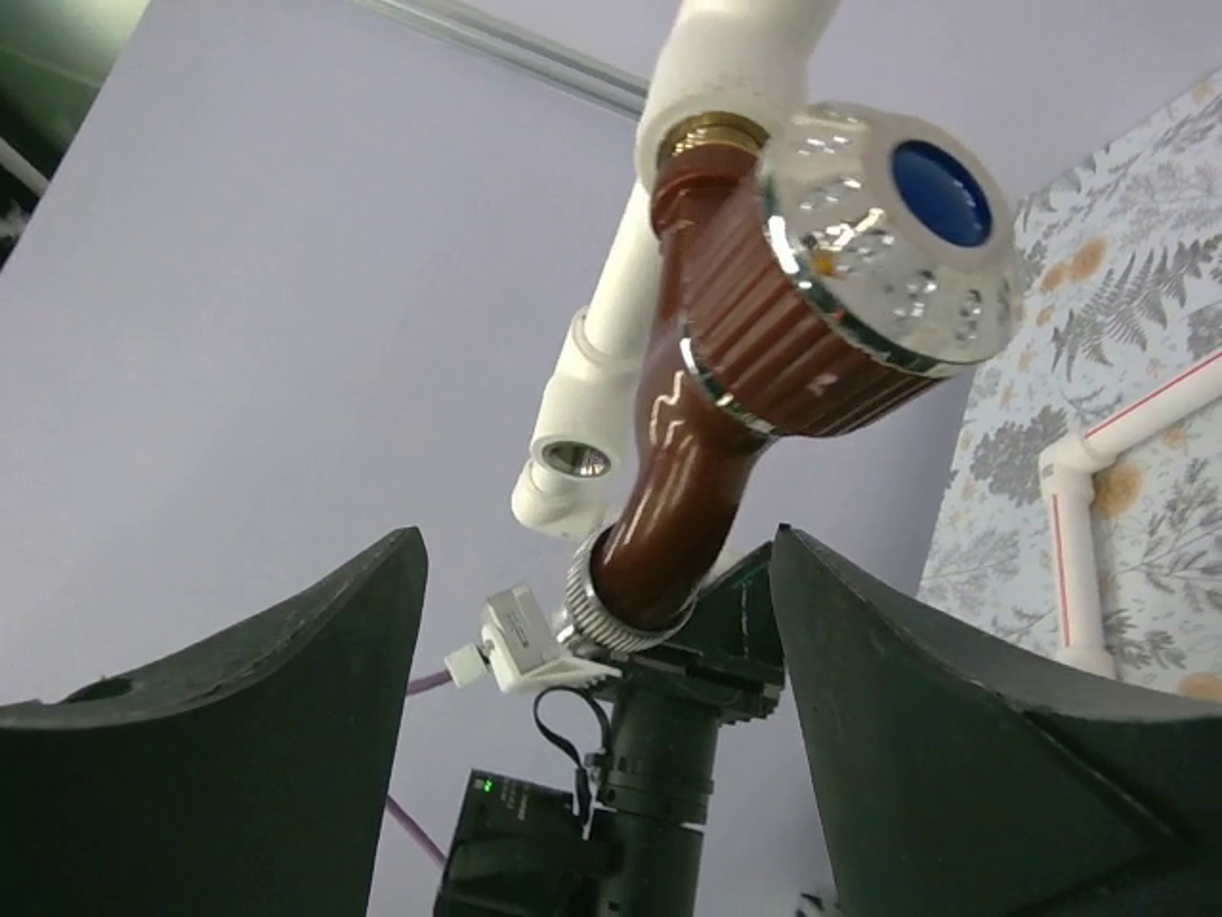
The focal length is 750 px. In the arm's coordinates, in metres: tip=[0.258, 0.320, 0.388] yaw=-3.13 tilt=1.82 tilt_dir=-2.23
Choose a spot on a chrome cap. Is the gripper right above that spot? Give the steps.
Chrome cap: pixel (888, 230)
Going straight down, the gripper lands: right of the image
Gap right in the image ≈ 0.063 m (measured in the arm's xy plane; from this camera angle, the point appears left of the landing spot)
Gap up in the image ≈ -0.058 m
Image right, in the arm's axes = (cos(yaw), sin(yaw)) = (cos(-3.13), sin(-3.13)) = (-1.000, -0.012)
Image up, in the arm's axes = (-sin(yaw), cos(yaw)) = (0.012, -1.000)
Move = gap right × image right + gap up × image up = 0.063 × (-1.000, -0.012) + (-0.058) × (0.012, -1.000) = (-0.064, 0.057) m
Target = tip + move = (0.258, 0.320) + (-0.064, 0.057) = (0.194, 0.377) m
Length of the move = √((-0.064)² + 0.057²) = 0.086 m
Lined up (within 0.02 m)? 0.086 ≥ 0.02, so no
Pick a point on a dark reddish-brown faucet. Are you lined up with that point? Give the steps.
Dark reddish-brown faucet: pixel (837, 249)
Going straight down, the gripper lands: right of the image
Gap right in the image ≈ 0.059 m (measured in the arm's xy plane; from this camera angle, the point appears left of the landing spot)
Gap up in the image ≈ -0.058 m
Image right, in the arm's axes = (cos(yaw), sin(yaw)) = (cos(-3.13), sin(-3.13)) = (-1.000, -0.012)
Image up, in the arm's axes = (-sin(yaw), cos(yaw)) = (0.012, -1.000)
Move = gap right × image right + gap up × image up = 0.059 × (-1.000, -0.012) + (-0.058) × (0.012, -1.000) = (-0.060, 0.057) m
Target = tip + move = (0.258, 0.320) + (-0.060, 0.057) = (0.198, 0.377) m
Length of the move = √((-0.060)² + 0.057²) = 0.083 m
Lined up (within 0.02 m)? 0.083 ≥ 0.02, so no
